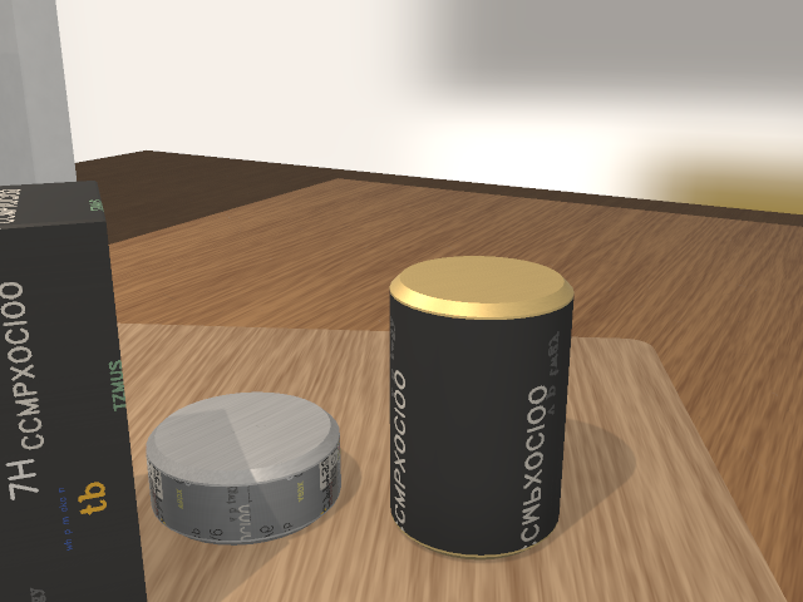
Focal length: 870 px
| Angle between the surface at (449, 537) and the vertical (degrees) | 0 deg |
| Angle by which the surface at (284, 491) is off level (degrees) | 90 deg |
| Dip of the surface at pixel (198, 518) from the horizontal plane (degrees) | 90 deg |
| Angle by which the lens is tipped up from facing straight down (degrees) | 72 deg |
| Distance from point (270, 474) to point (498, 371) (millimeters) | 105 mm |
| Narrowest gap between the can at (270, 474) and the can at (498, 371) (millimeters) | 24 mm |
